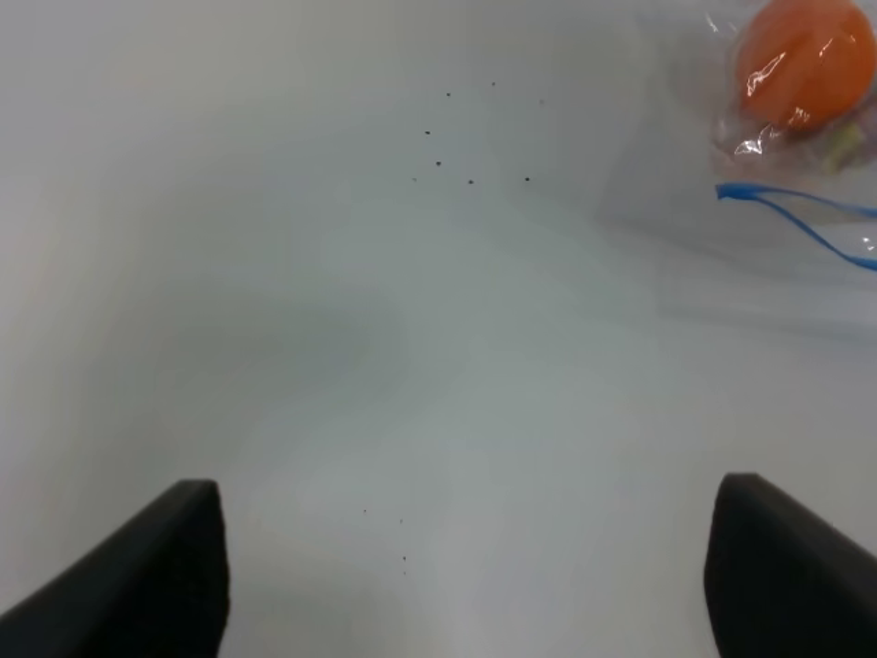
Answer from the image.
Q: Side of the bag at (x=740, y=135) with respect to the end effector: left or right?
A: right
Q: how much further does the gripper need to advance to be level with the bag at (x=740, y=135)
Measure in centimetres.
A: 38.8 cm
